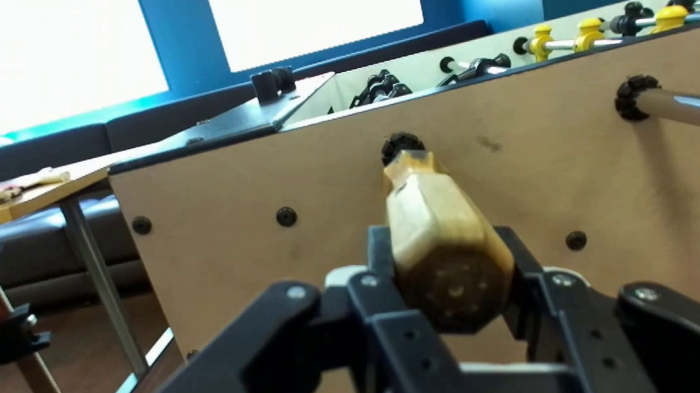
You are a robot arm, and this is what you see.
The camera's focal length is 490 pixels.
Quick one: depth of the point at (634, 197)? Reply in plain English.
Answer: That's 331mm.
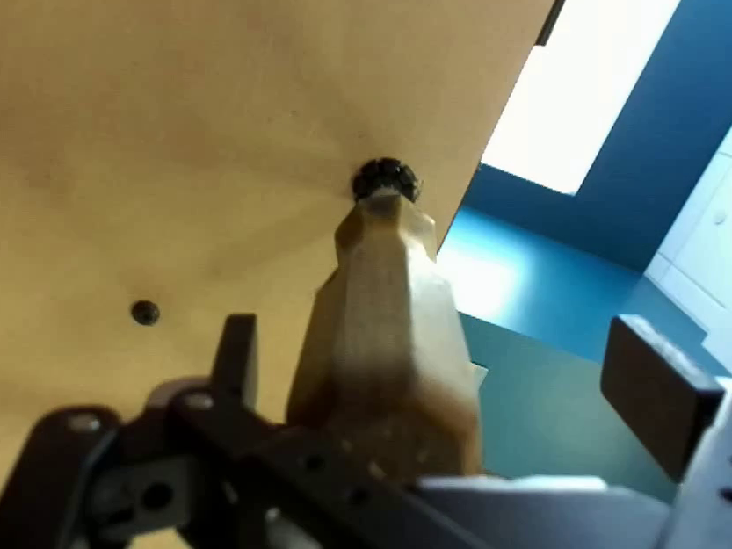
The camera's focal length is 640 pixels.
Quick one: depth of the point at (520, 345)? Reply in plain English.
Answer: That's 2039mm.
